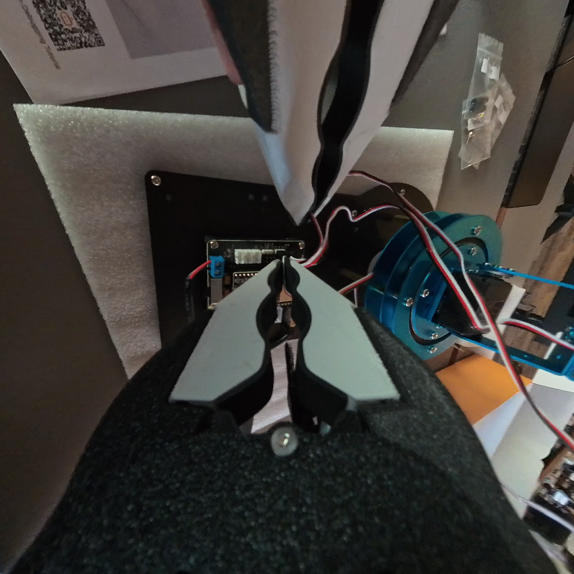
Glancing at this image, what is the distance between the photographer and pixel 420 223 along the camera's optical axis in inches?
5.83

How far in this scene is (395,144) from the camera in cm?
20.8

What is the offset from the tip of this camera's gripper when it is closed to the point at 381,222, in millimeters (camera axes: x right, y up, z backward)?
(88, 44, -70)

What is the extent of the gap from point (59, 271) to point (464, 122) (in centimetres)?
35.9

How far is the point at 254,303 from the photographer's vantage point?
0.097 metres

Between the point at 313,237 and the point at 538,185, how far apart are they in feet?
1.278

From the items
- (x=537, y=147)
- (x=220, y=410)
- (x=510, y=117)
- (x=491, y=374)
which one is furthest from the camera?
(x=491, y=374)

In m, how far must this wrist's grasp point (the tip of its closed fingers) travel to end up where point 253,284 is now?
0.047

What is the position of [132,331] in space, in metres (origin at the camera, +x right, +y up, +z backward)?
(-0.107, -0.031, -0.167)

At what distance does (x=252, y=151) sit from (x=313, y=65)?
93 millimetres

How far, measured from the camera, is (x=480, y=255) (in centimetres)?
18.5

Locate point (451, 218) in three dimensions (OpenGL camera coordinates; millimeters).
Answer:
(113, 47, -165)

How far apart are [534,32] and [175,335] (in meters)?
0.438

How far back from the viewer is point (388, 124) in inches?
8.00

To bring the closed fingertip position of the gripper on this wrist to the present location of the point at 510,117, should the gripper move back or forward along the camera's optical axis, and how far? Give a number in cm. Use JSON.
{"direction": "forward", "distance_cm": 11.7}

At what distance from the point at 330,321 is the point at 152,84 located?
15.5cm

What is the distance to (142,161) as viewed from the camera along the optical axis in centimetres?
13.7

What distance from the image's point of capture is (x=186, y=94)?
0.137 m

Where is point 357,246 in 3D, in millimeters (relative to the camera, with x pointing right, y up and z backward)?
(64, 37, -219)

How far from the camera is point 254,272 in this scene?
153 mm

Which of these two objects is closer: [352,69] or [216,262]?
[352,69]

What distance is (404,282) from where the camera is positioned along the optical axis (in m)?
0.159

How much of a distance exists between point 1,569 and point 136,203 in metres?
0.306

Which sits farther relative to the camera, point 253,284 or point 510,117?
point 510,117

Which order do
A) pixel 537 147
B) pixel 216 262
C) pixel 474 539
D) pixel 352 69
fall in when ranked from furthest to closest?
pixel 537 147
pixel 216 262
pixel 352 69
pixel 474 539

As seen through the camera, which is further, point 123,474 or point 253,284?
point 253,284

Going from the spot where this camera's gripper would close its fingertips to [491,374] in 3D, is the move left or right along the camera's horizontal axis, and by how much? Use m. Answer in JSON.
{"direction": "right", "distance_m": 0.354}
